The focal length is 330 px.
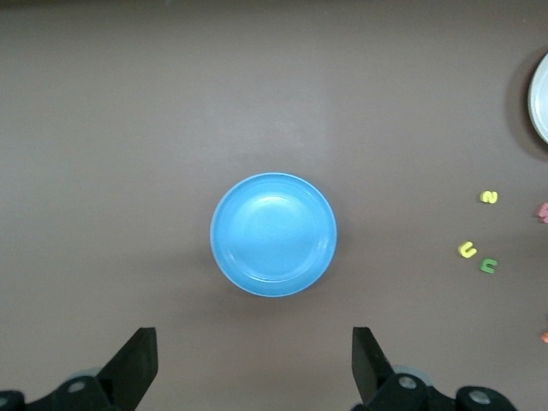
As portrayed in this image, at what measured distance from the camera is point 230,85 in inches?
20.48

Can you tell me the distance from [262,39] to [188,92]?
0.464ft

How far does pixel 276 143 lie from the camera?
53.2 cm

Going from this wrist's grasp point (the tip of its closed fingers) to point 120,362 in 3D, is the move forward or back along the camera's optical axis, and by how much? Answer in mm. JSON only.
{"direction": "back", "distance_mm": 46}

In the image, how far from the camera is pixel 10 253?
520mm

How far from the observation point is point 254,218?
53.4 centimetres

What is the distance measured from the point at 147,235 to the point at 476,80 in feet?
1.947

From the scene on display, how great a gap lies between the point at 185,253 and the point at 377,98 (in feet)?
1.310

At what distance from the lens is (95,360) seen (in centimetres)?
54.1

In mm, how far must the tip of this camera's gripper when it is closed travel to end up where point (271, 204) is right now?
376

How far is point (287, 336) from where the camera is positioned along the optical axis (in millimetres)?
557

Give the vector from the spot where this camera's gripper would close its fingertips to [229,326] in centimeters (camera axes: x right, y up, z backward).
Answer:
(-6.9, -13.3, -38.6)

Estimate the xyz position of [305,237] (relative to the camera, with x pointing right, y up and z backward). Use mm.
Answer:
(47, -46, -541)

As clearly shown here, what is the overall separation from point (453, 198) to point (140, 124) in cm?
52.4

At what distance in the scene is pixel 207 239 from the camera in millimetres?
537

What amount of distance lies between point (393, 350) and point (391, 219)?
0.228 metres

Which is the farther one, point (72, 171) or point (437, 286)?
point (437, 286)

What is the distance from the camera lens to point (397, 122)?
1.773 ft

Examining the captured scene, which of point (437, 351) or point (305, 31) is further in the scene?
point (437, 351)

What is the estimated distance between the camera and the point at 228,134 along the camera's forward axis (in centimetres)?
52.6

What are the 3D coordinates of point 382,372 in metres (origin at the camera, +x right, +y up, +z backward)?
(0.037, -0.057, -0.114)

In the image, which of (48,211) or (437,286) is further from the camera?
(437,286)

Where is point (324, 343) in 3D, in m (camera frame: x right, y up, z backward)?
(0.081, -0.228, -0.562)

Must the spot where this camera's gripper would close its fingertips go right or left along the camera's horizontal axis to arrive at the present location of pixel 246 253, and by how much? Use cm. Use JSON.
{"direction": "left", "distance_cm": 3.9}

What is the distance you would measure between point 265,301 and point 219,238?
0.132 metres
